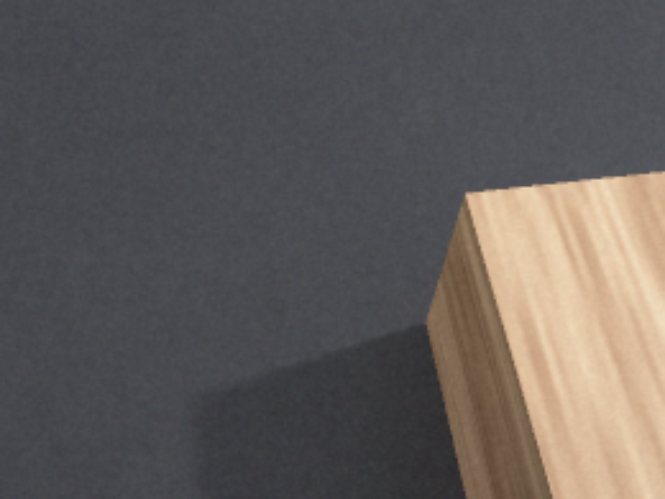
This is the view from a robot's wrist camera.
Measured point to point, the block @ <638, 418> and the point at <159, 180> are 147mm apart.
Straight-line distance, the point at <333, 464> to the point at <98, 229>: 97mm.
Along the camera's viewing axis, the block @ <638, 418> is 126mm out.
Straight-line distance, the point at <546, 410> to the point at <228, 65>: 166mm.
